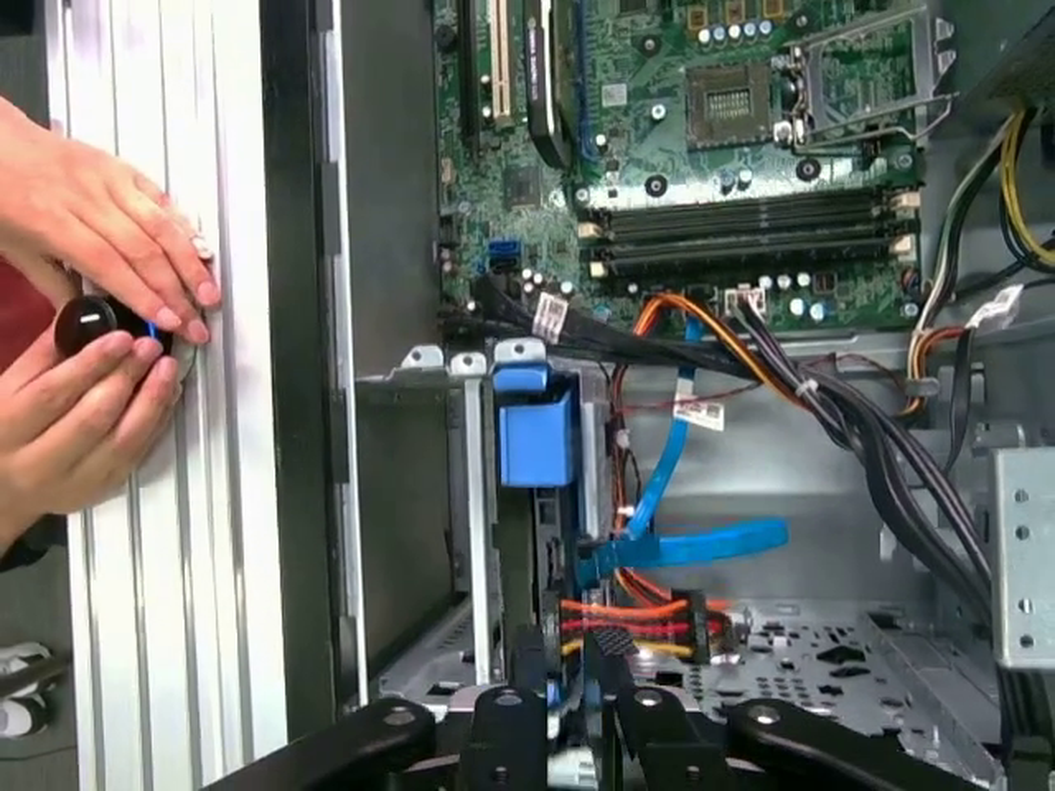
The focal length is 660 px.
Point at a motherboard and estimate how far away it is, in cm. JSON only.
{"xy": [704, 149], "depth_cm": 33.5}
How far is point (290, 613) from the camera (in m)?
0.22
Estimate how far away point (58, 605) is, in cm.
150.8
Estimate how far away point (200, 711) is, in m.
0.43
